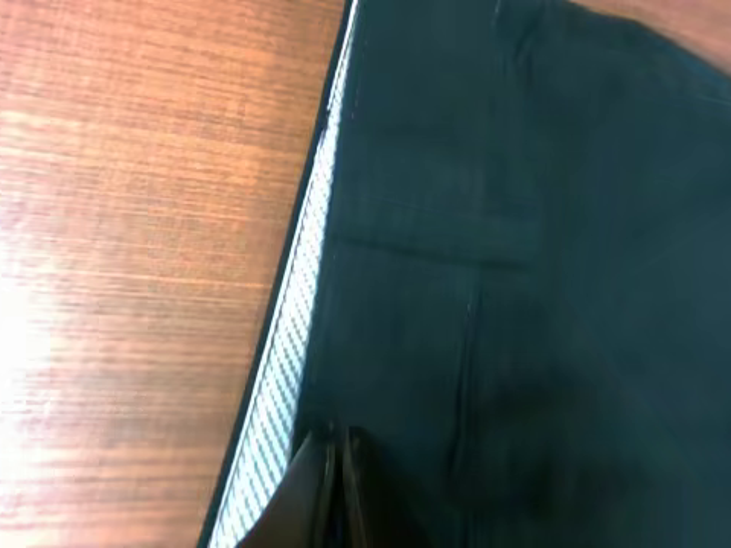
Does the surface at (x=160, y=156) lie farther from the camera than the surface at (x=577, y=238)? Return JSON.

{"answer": false}

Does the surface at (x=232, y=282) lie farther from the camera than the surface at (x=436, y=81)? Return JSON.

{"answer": false}

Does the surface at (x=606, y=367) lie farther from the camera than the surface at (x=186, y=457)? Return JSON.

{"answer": true}

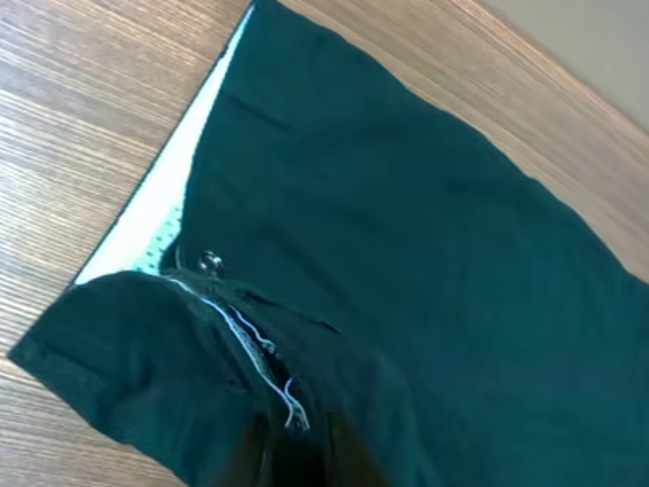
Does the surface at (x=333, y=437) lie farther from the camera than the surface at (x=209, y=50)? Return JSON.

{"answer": false}

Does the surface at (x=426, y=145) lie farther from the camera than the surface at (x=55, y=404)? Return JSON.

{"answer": true}

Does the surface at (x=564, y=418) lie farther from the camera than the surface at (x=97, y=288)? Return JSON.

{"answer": true}

